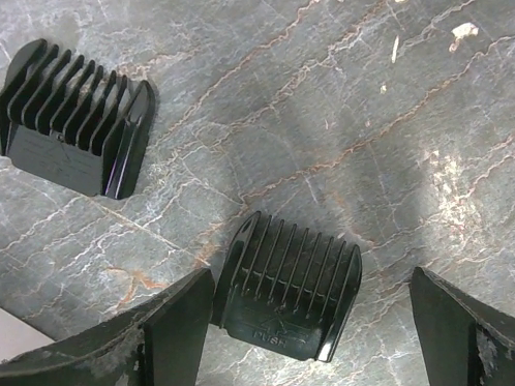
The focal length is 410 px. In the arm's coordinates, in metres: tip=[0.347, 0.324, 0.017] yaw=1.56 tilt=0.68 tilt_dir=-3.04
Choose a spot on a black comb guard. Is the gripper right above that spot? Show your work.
Black comb guard: pixel (73, 118)
Spot straight below the gripper: (311, 278)
Gap right in the image ≈ -0.078 m
Gap up in the image ≈ 0.058 m
Image right, in the arm's axes = (cos(yaw), sin(yaw)) = (cos(1.56), sin(1.56)) = (0.011, 1.000)
Image up, in the arm's axes = (-sin(yaw), cos(yaw)) = (-1.000, 0.011)
Move = gap right * image right + gap up * image up = -0.078 * (0.011, 1.000) + 0.058 * (-1.000, 0.011) = (-0.059, -0.077) m
New position = tip + move = (0.347, 0.324) + (-0.059, -0.077) = (0.288, 0.247) m
Distance to move = sqrt((-0.059)^2 + (-0.077)^2) = 0.097 m
Lined up (within 0.02 m)? 0.097 >= 0.02, so no
